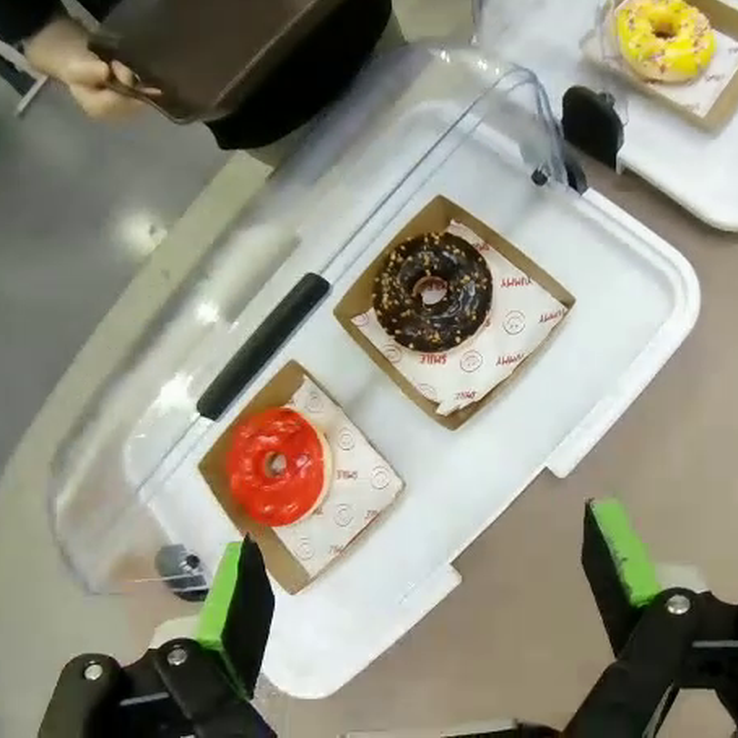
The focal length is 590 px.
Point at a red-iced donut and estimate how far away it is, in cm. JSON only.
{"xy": [280, 460], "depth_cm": 46.5}
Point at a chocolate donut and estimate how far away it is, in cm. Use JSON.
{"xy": [428, 259], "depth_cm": 43.9}
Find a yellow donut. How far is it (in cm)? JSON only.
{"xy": [667, 39], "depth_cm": 41.6}
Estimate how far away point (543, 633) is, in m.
0.389
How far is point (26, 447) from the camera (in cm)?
188.9
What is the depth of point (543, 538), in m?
0.405
